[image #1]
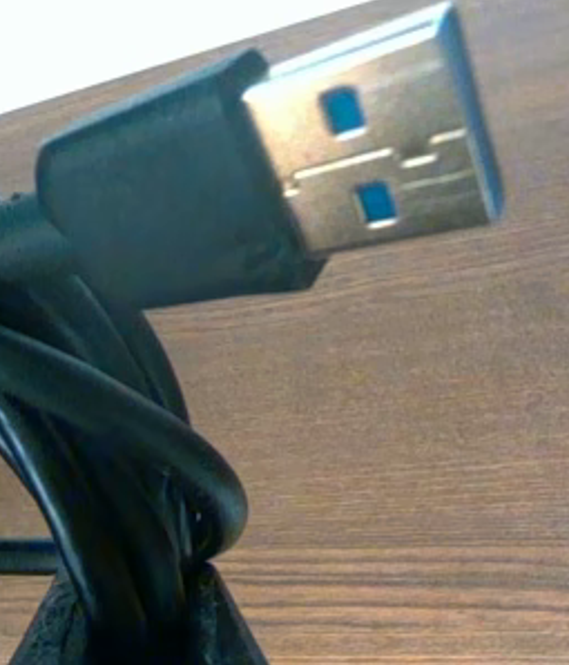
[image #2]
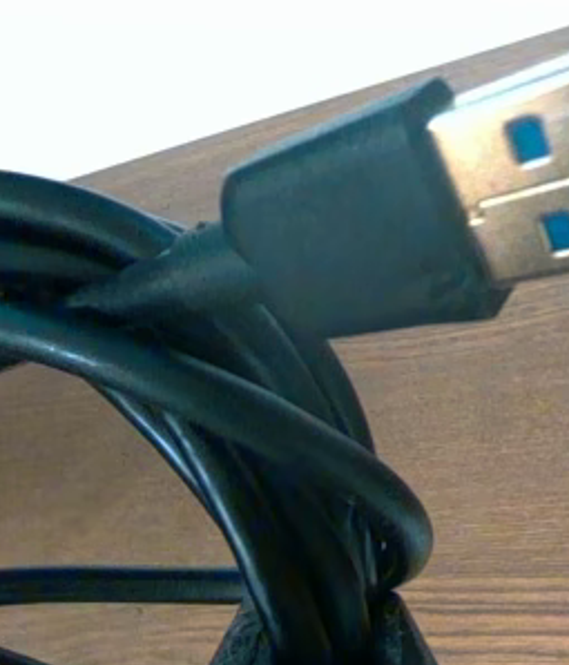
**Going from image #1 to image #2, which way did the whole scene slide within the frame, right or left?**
right

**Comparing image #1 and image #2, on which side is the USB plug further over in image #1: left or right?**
left

